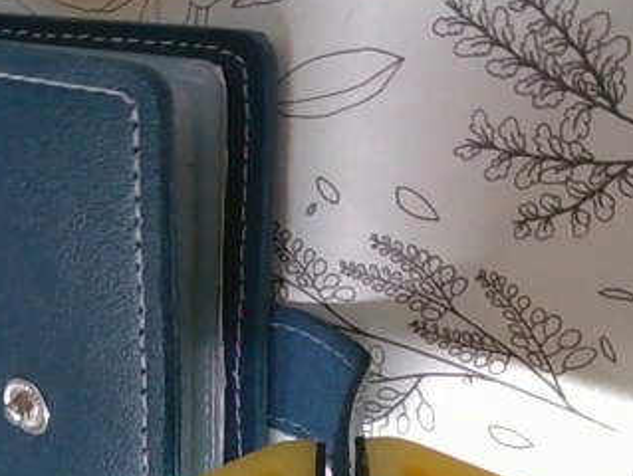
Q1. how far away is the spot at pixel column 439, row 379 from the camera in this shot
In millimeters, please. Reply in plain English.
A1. Measured from the camera, the spot at pixel column 439, row 379 is 115 millimeters away.

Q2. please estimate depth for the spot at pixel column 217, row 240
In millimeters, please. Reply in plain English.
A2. The spot at pixel column 217, row 240 has a depth from the camera of 103 millimeters.

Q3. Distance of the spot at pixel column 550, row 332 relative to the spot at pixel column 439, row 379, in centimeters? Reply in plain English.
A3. Taking depth into account, the spot at pixel column 439, row 379 and the spot at pixel column 550, row 332 are 1.8 centimeters apart.

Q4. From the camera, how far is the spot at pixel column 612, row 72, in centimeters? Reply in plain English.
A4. Looking through the camera, the spot at pixel column 612, row 72 is about 9.4 centimeters away.

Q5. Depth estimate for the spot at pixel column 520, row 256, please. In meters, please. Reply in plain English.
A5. The spot at pixel column 520, row 256 lies at roughly 0.105 meters from the camera.

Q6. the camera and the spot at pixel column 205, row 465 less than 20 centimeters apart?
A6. Yes

